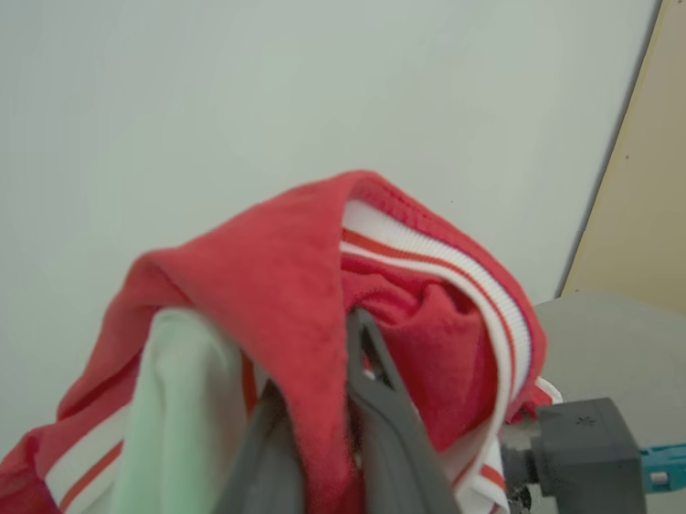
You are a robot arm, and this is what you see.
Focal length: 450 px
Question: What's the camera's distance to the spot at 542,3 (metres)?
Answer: It's 1.087 m away.

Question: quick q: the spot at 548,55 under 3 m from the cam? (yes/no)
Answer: yes

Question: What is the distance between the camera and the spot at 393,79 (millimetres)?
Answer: 848 mm or so.

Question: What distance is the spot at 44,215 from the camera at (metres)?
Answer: 0.525 m.

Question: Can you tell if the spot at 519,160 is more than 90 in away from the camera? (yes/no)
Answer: no

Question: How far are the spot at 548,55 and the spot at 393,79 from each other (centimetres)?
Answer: The distance is about 57.1 cm.

